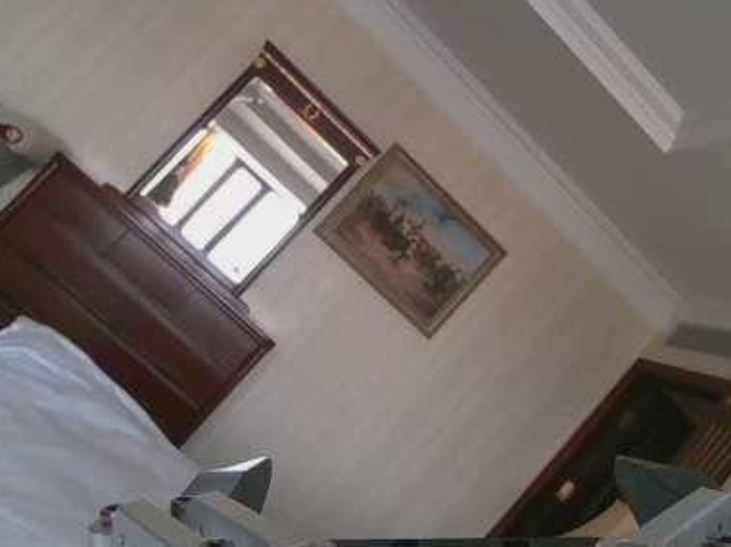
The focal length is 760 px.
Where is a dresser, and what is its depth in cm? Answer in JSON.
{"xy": [75, 260], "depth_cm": 302.0}
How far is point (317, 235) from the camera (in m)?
3.69
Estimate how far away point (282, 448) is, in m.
3.70
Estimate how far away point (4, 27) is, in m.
3.31
